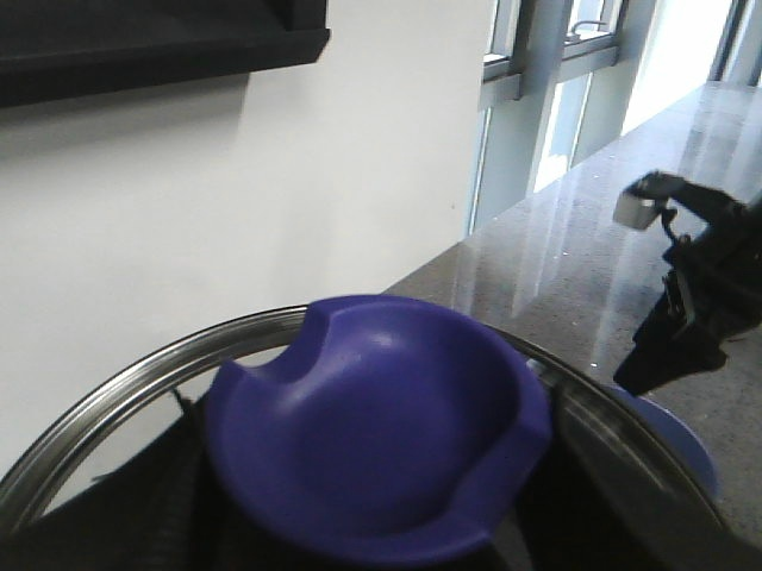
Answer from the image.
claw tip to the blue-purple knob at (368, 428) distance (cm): 1.0
